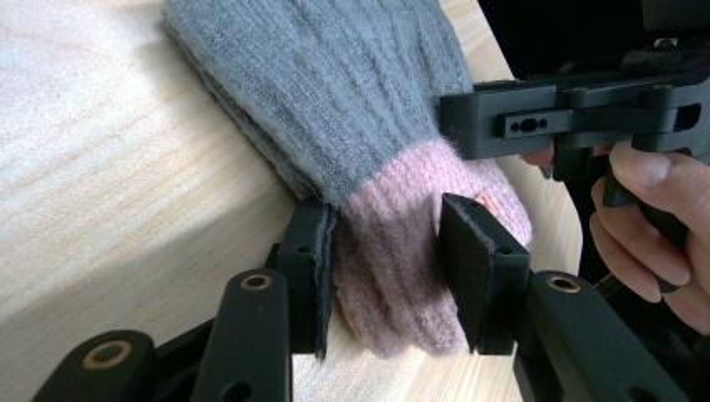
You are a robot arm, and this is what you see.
Depth to the glove at pixel (335, 82), please. I need it in cm. Tell me briefly.
11.1cm from the camera.
Tell me the distance from the viewpoint to the pink cuff at pixel (394, 277). I need it in cm. Tell me briefly.
The camera is 10.7cm from the pink cuff at pixel (394, 277).
Let me know the depth of the spot at (352, 128). I need it in cm. Tell me briefly.
About 11.1cm from the camera.
hey which is further back, the spot at (447, 292) or the spot at (476, 103)
Tell me briefly.
That would be the spot at (476, 103).
The spot at (262, 245) — depth? I need it in cm. Tell me briefly.
Approximately 10.1cm.
